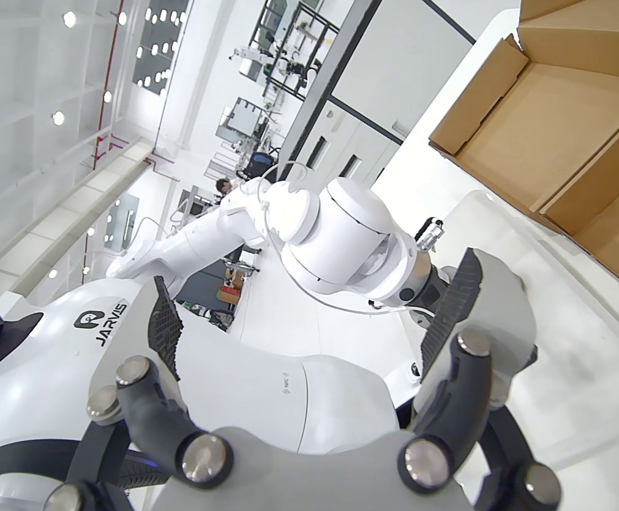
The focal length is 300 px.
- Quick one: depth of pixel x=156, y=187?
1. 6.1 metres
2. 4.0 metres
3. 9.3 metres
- 1
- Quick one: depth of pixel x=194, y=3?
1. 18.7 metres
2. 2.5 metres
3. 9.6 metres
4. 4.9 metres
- 4
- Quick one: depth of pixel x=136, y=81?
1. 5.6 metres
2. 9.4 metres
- 1
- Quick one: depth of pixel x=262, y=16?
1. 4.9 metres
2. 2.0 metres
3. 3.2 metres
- 1
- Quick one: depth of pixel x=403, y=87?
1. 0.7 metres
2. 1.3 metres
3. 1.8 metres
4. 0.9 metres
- 4
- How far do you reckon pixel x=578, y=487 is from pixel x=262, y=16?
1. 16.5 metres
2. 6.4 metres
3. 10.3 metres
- 2
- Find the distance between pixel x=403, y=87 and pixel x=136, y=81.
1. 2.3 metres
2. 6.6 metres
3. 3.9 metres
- 2
